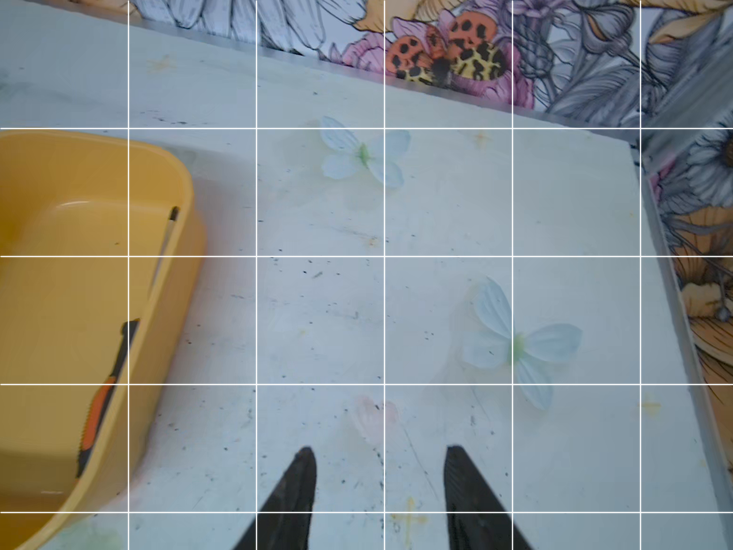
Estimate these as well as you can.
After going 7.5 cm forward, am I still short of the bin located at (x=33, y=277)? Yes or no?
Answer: Yes.
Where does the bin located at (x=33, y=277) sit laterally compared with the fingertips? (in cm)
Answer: Left by 27.3 cm.
